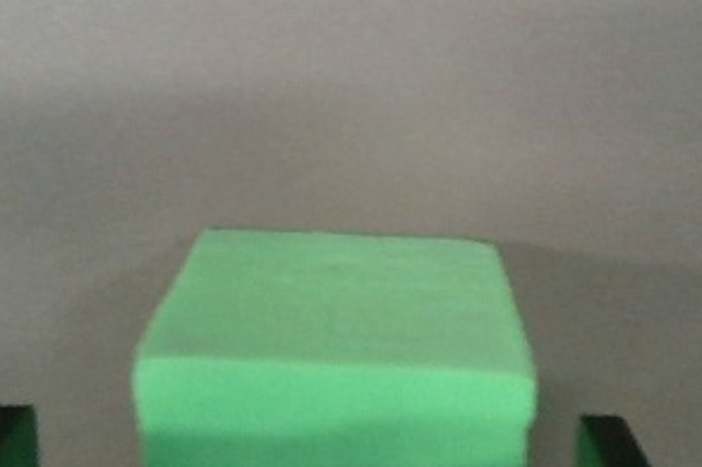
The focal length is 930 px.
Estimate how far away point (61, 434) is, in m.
0.197
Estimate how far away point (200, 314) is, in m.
0.145
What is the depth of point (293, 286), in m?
0.159
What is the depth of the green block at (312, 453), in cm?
13.3
